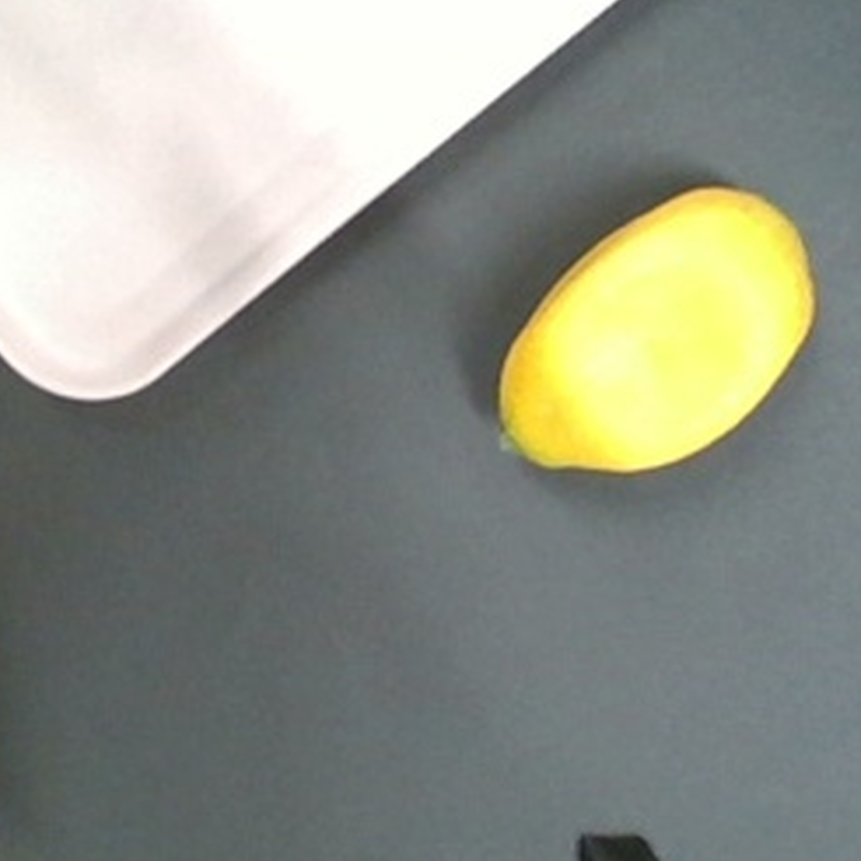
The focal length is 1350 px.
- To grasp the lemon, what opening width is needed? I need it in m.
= 0.054
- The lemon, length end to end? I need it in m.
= 0.083
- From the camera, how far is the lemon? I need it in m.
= 0.318
